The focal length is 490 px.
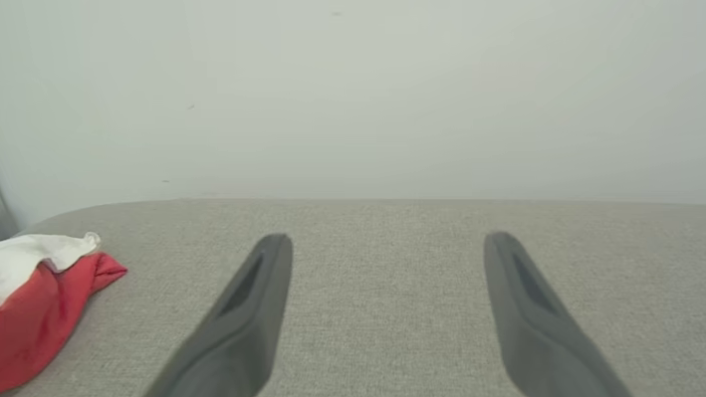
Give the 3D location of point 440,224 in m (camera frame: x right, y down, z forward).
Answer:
(0.078, 0.023, 0.434)

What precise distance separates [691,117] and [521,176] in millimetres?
229

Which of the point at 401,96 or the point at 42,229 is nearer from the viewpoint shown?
the point at 42,229

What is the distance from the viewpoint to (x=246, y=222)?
465mm

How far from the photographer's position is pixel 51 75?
70.5 centimetres

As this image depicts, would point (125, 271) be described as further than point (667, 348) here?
Yes

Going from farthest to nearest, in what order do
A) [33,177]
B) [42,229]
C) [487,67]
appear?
[33,177] > [487,67] > [42,229]

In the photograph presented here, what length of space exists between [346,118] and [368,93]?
0.048 meters

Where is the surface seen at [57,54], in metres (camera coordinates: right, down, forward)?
(-0.394, -0.193, 0.691)

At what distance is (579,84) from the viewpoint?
1.957ft

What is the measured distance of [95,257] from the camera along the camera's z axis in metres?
0.384

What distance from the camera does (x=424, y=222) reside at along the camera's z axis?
1.446 feet

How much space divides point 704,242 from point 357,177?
43.8cm

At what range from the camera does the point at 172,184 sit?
29.69 inches

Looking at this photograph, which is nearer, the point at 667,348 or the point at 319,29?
the point at 667,348

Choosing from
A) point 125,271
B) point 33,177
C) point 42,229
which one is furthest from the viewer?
point 33,177

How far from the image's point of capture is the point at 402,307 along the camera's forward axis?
322 mm

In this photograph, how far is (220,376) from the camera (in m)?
0.075

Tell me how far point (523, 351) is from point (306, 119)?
620 mm

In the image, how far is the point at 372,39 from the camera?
616 mm

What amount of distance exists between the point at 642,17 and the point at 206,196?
2.081ft

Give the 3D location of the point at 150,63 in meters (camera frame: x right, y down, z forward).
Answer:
(-0.265, -0.178, 0.676)

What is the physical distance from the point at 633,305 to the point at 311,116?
0.477m
